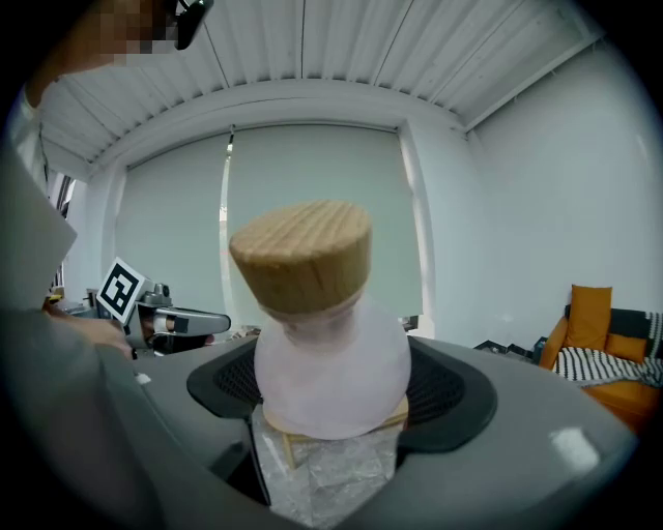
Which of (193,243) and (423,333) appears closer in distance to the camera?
(193,243)

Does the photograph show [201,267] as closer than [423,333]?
Yes

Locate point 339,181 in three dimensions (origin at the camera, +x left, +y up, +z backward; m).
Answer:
(-0.051, 0.711, -1.292)

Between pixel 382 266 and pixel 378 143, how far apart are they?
127.5 cm

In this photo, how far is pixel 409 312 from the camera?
1299 millimetres

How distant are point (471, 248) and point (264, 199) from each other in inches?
78.89

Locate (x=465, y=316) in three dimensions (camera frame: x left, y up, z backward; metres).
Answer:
(-1.307, -0.537, -1.231)

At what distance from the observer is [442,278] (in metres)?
1.193

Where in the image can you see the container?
(326, 357)

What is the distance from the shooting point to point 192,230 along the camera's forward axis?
111.3cm

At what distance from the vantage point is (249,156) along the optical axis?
119.5 cm

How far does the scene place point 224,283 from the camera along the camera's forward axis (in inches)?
46.56

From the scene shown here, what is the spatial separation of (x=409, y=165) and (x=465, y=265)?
1134mm

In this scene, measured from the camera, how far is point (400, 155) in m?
1.391

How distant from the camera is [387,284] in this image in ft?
4.264

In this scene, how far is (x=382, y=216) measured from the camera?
132.4cm

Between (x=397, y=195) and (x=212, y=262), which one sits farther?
(x=397, y=195)

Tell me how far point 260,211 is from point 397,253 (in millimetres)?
1228
